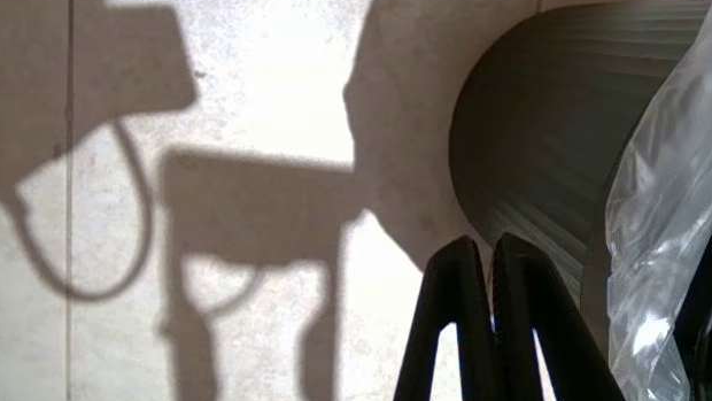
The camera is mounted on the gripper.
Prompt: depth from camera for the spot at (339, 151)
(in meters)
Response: 0.544

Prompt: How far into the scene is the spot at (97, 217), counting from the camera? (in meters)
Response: 0.515

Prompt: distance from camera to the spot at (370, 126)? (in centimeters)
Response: 54.6

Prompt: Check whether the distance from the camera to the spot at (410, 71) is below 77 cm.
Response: yes

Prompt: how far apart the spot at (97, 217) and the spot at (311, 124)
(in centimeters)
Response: 15.7

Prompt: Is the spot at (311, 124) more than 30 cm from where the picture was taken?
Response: yes

